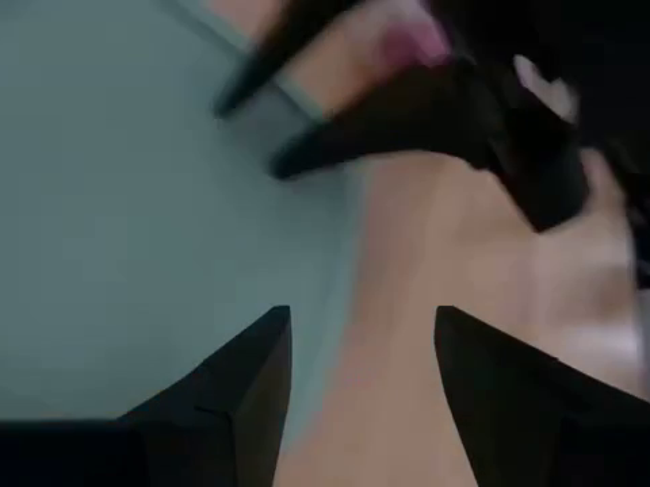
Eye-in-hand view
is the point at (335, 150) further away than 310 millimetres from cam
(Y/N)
N
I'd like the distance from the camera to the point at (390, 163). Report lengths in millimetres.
240 millimetres
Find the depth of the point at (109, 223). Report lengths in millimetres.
128 millimetres
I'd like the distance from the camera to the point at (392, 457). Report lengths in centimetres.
18.6 centimetres
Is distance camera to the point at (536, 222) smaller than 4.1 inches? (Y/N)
N
